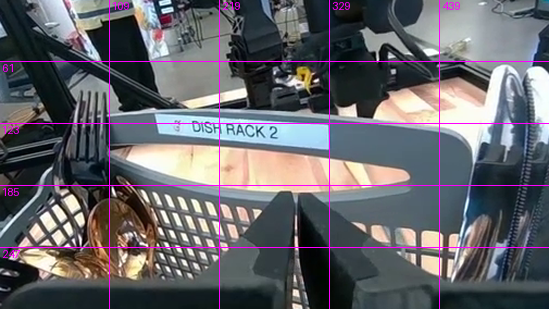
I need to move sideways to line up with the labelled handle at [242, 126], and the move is 0.8 inches left.
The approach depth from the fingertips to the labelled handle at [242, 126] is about 2.5 inches.
